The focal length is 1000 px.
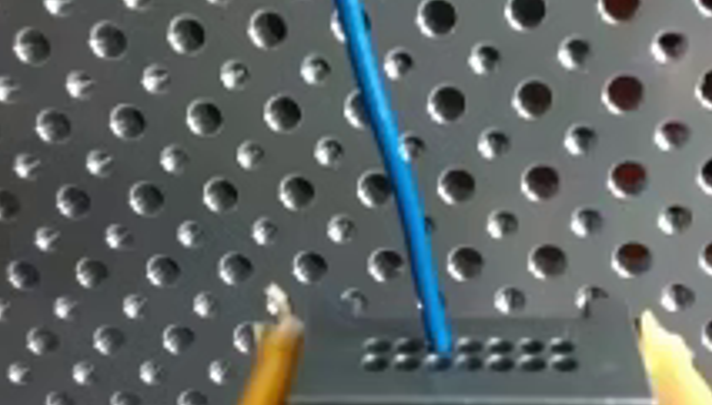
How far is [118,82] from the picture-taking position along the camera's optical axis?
25.0 cm

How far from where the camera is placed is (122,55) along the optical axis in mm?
248

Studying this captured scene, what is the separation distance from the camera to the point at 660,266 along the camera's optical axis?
23.0 cm

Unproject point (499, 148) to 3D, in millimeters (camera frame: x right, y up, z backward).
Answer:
(34, 13, -233)

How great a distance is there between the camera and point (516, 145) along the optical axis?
0.751ft

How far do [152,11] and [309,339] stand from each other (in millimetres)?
145

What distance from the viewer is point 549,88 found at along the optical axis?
0.222 metres

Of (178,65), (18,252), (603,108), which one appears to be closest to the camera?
(603,108)

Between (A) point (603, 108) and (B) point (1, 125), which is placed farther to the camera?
(B) point (1, 125)

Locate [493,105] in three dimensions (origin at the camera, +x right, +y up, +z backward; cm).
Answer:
(3.1, 2.2, -22.7)

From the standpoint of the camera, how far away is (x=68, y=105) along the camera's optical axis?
25.6cm

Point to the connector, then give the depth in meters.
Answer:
(466,373), 0.109 meters

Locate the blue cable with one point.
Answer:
[369,71]

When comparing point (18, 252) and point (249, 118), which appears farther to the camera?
point (18, 252)

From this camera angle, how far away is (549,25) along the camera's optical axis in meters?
0.217

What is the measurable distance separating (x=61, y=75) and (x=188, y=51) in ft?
0.111

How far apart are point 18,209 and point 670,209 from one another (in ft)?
0.550

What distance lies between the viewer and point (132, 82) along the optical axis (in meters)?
0.249
